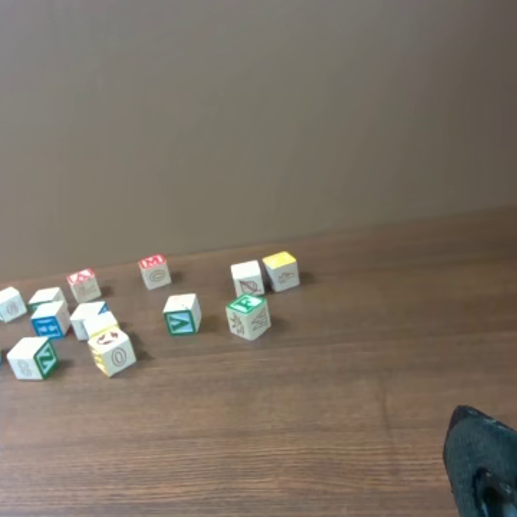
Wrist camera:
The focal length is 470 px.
which way sideways does the pale cube at [32, 356] need to go in the picture to line up with the gripper? Return JSON.
Answer:
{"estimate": "right"}
In this view, is the green-faced cube at [246, 310] located to the right of the fingertips? Return JSON.
Answer:
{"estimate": true}
